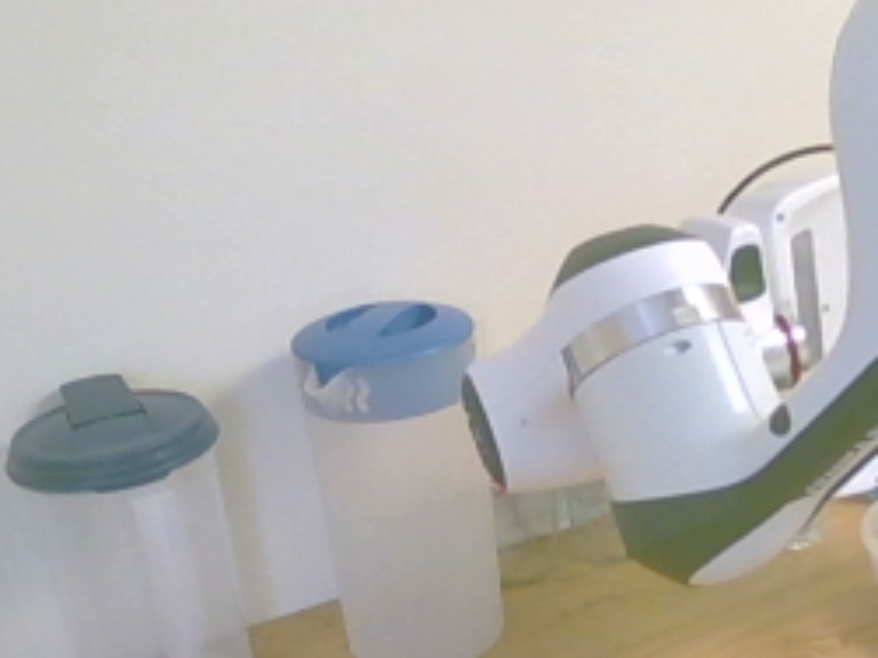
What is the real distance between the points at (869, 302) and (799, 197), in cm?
25.4
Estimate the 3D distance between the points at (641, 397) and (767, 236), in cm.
17.1
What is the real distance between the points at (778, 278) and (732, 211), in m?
0.053
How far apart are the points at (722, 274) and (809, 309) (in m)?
0.145
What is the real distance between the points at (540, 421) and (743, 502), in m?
0.138
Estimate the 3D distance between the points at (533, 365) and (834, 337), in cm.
21.3
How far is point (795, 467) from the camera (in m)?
0.610
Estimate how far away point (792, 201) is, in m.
0.790
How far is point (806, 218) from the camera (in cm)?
80.2
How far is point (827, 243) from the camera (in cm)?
81.4
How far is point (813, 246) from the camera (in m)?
0.810
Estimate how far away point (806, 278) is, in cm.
81.6
